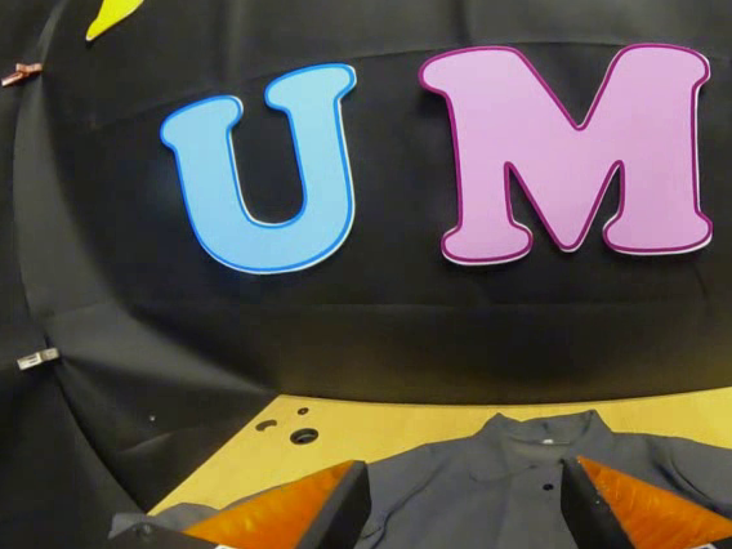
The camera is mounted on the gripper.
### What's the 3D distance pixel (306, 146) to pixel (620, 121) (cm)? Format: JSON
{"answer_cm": 40.6}

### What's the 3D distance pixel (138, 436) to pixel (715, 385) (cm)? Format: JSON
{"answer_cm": 116.8}

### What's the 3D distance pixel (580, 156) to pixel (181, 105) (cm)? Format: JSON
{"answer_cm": 60.1}

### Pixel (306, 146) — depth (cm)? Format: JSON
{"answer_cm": 53.8}

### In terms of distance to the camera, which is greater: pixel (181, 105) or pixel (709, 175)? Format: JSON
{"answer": "pixel (181, 105)"}

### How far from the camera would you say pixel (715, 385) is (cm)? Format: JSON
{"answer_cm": 47.8}

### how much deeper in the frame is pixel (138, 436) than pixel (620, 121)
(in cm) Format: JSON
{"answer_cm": 38.9}

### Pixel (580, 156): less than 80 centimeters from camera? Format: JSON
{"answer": true}

